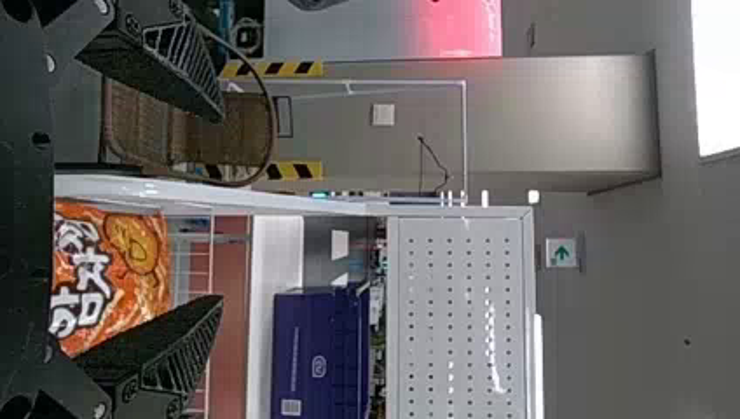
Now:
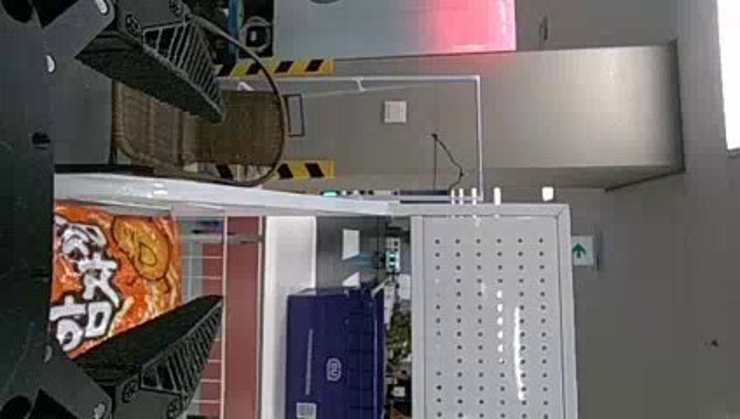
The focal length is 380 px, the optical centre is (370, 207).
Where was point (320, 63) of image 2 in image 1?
[310, 65]
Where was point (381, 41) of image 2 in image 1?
[370, 44]
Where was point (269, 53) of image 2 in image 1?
[259, 54]
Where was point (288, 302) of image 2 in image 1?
[275, 301]
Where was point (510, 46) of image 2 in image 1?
[496, 52]
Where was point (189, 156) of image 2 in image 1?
[177, 156]
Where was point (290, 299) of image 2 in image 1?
[277, 297]
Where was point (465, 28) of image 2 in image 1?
[452, 34]
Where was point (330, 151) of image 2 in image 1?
[319, 152]
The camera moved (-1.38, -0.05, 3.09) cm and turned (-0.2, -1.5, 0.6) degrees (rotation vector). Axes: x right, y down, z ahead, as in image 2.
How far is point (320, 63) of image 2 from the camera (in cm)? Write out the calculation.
In image 1: (310, 65)
Lens distortion: small
Without the rotation = (310, 65) rotated by (0.2, 1.5, -0.6) degrees = (319, 65)
Shift in y = 65 - 63 = 2 px, too small to triangulate
Depth by eye: about 224.5 cm
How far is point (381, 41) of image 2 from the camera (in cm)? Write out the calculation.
In image 1: (370, 44)
Lens distortion: small
Without the rotation = (370, 44) rotated by (0.2, 1.5, -0.6) degrees = (378, 42)
Shift in x = 378 - 381 = -3 px, too small to triangulate
Depth by eye: about 232.5 cm
